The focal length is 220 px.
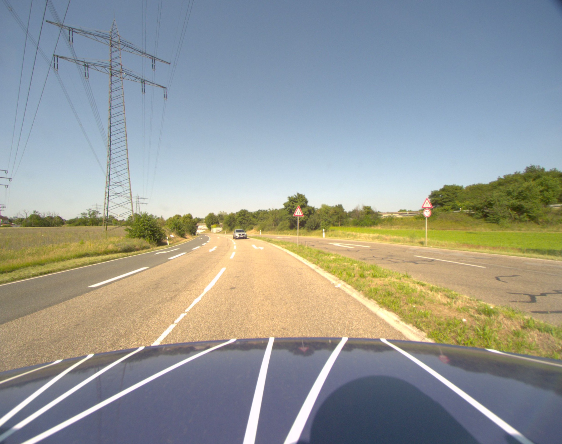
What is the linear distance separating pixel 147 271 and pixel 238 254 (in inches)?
240

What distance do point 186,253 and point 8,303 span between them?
35.4ft

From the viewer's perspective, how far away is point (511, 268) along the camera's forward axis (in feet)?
25.1

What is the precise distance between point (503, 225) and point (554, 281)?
45.2 meters

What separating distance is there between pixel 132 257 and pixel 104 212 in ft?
157

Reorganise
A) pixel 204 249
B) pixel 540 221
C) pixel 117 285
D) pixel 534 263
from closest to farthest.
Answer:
pixel 117 285 < pixel 534 263 < pixel 204 249 < pixel 540 221

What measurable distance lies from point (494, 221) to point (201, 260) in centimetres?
5336

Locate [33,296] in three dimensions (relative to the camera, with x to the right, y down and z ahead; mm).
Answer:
(-6946, 2071, 5693)

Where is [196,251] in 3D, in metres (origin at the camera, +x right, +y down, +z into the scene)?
(-6.86, 2.35, 17.10)

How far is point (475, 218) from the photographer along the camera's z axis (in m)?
46.6

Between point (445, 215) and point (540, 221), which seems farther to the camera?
point (445, 215)

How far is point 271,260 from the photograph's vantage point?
1104 cm

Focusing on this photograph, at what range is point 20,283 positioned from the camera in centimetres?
727

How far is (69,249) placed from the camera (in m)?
14.8

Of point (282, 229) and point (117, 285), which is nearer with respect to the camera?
point (117, 285)

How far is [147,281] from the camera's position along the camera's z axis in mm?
7079

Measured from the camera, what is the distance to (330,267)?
7805 millimetres

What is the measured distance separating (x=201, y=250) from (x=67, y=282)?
1064 centimetres

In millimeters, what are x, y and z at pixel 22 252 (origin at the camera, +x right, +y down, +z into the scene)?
(-18081, 2153, 14293)

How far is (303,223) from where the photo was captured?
48549 mm

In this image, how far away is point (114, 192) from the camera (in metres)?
54.9

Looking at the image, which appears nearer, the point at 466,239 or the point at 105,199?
the point at 466,239

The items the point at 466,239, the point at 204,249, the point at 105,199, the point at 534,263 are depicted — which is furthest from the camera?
the point at 105,199
